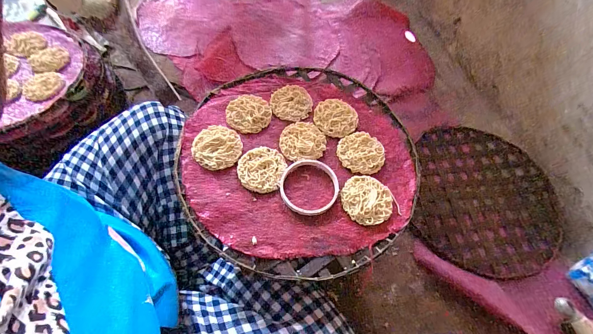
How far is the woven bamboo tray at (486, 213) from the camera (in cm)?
69.6
